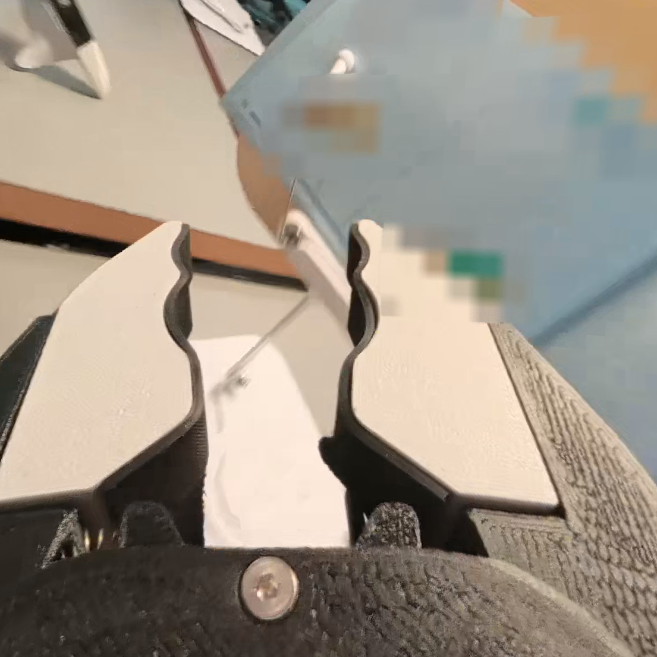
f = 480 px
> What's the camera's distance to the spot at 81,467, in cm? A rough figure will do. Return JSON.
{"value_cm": 6}
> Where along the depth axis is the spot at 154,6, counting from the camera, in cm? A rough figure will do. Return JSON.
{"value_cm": 57}
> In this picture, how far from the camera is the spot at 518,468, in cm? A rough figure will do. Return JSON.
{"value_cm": 7}
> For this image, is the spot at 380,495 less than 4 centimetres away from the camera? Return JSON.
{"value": false}
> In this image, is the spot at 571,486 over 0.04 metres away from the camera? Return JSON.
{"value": true}
